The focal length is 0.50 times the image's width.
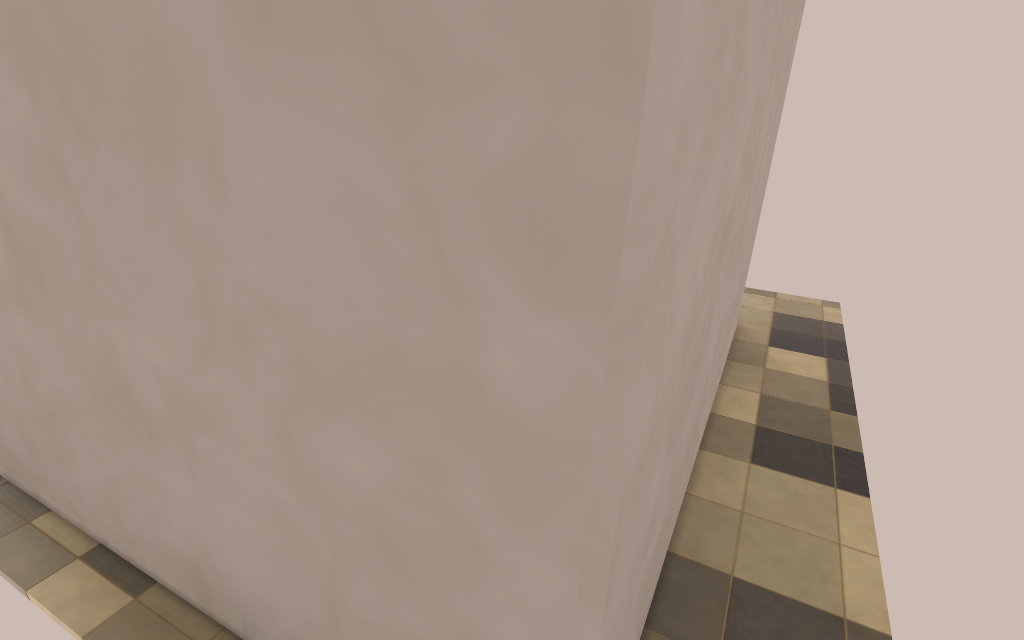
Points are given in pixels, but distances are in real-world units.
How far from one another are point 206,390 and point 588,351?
3.360 ft

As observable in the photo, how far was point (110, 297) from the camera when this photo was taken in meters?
1.347

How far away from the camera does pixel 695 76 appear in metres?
0.678

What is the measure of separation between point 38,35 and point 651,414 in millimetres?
1465

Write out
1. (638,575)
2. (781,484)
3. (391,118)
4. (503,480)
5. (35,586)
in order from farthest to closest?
(781,484), (35,586), (638,575), (503,480), (391,118)

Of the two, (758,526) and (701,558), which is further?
(758,526)

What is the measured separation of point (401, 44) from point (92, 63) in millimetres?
771

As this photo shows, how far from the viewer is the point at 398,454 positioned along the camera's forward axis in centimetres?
102.6

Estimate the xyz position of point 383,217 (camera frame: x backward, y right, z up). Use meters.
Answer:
(-0.833, -0.205, 0.163)

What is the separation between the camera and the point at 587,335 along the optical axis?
737 mm

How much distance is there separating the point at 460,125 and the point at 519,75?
10.8cm

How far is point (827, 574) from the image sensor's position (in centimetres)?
204.0

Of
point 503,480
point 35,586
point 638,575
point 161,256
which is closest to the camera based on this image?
point 503,480

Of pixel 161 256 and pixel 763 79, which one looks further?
pixel 763 79

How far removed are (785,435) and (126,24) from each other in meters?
3.146

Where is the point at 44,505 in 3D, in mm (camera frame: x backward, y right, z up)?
(-2290, -2046, -812)

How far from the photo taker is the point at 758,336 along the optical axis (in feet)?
13.256

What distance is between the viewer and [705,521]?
2.281 metres

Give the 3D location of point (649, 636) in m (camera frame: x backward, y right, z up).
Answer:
(-1.793, 0.471, -1.085)

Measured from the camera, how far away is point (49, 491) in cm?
218.7

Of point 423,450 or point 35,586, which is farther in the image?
point 35,586

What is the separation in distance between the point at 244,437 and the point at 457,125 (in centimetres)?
98.1

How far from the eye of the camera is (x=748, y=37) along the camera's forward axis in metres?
1.090
